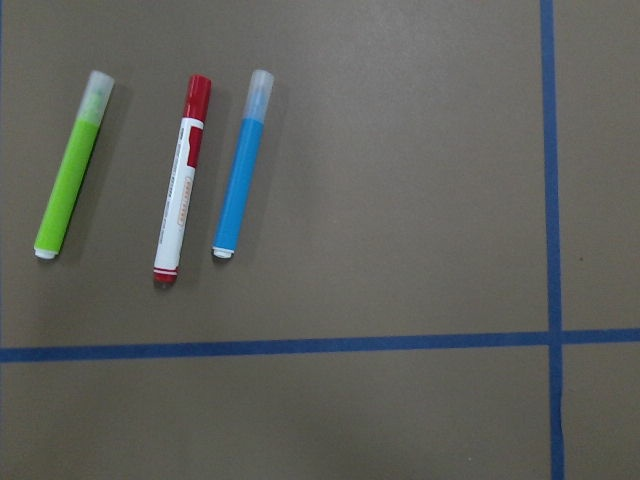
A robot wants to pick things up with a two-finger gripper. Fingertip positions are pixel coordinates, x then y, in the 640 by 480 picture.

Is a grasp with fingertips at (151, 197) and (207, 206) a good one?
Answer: Yes

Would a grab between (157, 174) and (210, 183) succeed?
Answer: Yes

